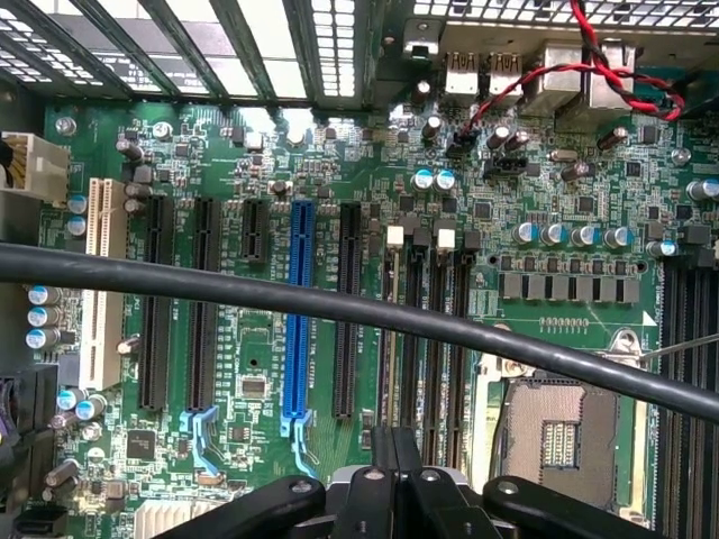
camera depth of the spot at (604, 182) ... 196 mm.
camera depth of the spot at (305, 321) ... 185 mm.
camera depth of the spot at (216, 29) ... 139 mm.
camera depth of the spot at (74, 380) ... 187 mm.
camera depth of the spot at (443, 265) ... 190 mm.
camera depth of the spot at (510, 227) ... 195 mm.
